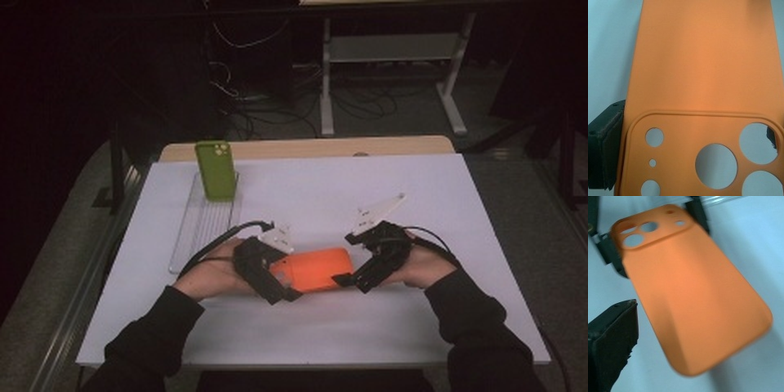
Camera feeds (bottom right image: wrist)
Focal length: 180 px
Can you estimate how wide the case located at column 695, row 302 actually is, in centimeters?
About 7.2 centimeters
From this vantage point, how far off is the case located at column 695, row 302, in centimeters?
About 11.9 centimeters
